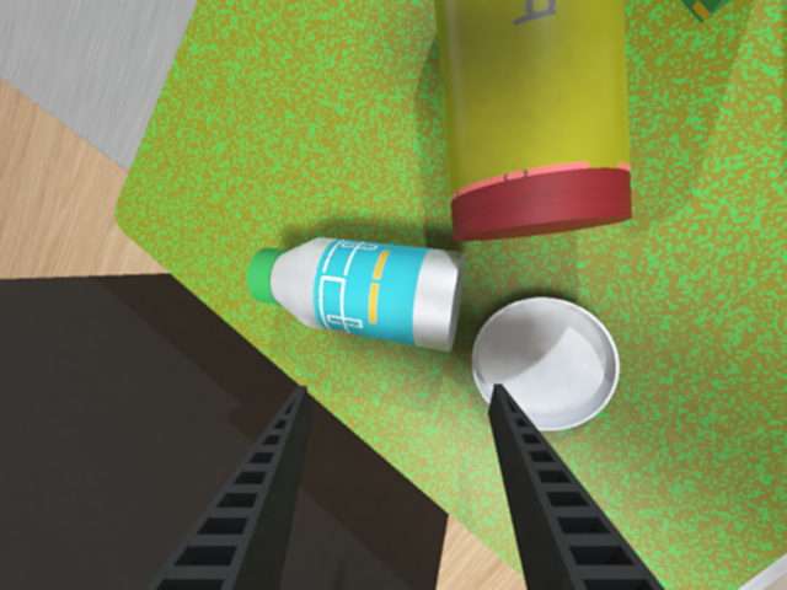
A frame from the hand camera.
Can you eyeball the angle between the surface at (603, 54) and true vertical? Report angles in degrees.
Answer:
About 53°
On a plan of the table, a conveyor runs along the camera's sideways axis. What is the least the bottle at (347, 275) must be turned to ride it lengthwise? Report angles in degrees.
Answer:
About 6°
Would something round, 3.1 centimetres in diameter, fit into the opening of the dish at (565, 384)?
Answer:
Yes
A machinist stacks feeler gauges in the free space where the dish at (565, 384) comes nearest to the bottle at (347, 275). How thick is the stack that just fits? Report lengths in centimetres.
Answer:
About 1.0 centimetres
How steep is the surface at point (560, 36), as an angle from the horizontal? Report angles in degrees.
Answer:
About 11°
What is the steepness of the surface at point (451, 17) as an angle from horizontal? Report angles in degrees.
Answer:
About 51°
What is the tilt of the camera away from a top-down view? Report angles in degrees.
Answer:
About 17°
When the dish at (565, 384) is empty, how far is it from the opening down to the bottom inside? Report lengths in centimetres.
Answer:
About 0.8 centimetres
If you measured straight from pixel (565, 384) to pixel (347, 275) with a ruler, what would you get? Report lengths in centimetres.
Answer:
About 11.8 centimetres
